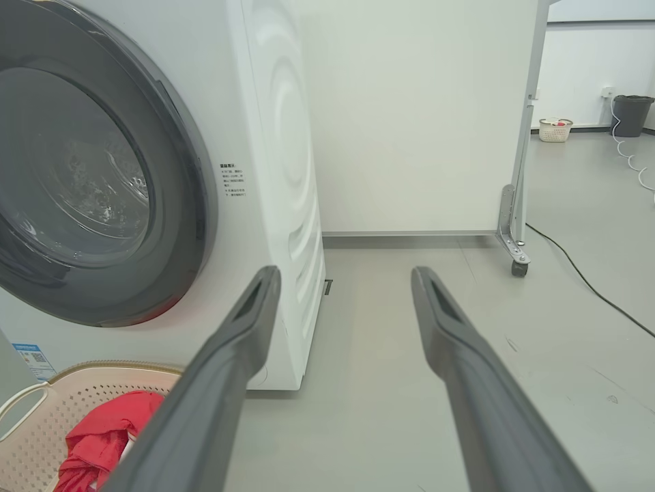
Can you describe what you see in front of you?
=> My two grey gripper fingers reach towards a pale floor, with a white washing machine and a basket of red cloth on the left, a white panel on a castor behind, and a dark bin and another small basket in the far corner.
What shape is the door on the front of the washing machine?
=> The door is round.
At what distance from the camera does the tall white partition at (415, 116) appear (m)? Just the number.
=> 0.97
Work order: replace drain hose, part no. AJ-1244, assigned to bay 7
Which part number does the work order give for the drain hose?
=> AJ-1244
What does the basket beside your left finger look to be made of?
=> Perforated plastic
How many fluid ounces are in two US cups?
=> Two US cups hold 16 US fluid ounces.
